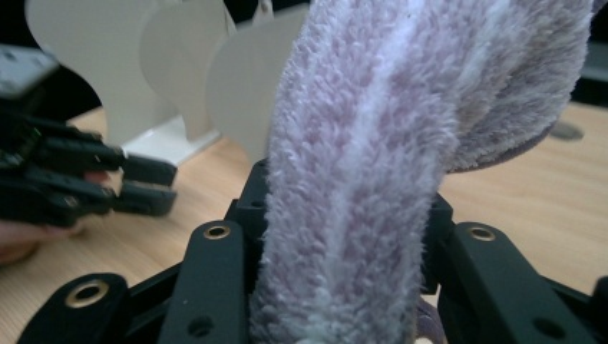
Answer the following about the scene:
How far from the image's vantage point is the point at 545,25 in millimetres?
68

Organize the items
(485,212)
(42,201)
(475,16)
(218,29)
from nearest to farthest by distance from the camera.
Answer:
1. (475,16)
2. (42,201)
3. (485,212)
4. (218,29)

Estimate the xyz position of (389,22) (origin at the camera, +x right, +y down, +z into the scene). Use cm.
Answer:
(1.7, -3.0, 6.1)

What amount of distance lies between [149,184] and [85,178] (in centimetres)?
4.7

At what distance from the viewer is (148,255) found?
24.9cm

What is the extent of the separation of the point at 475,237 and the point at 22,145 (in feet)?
0.86

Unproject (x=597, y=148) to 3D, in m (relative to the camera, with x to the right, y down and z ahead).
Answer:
(0.327, -0.026, 0.344)

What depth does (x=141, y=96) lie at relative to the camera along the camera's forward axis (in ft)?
1.21

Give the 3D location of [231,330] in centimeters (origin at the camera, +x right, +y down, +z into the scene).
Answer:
(-1.0, 2.3, 4.5)

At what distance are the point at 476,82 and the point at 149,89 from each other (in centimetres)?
38.9

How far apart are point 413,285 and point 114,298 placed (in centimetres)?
5.8

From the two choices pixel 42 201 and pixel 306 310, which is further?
pixel 42 201

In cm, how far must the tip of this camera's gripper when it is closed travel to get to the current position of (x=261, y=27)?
15.4

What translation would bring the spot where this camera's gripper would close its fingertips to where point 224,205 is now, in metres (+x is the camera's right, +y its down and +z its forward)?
(-0.082, 0.025, 0.177)

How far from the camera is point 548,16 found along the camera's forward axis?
0.07 meters

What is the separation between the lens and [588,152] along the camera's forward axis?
33.9 cm

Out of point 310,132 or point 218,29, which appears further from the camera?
point 218,29

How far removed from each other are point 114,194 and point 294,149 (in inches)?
7.50

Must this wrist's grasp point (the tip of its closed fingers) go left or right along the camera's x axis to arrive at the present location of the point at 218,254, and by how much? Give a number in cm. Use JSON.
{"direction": "left", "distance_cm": 2.6}

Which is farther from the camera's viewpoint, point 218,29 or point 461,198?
point 218,29

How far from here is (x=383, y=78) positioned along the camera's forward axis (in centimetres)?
6.1

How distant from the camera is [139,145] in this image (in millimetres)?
369

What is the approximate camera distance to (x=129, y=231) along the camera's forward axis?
268 mm

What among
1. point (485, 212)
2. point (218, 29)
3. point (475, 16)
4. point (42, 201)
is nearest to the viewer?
point (475, 16)

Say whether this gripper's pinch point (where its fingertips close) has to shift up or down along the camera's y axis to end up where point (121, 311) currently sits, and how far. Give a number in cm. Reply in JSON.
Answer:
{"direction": "down", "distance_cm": 1.8}

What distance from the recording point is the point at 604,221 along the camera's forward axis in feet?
0.87

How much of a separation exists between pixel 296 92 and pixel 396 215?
0.111 feet
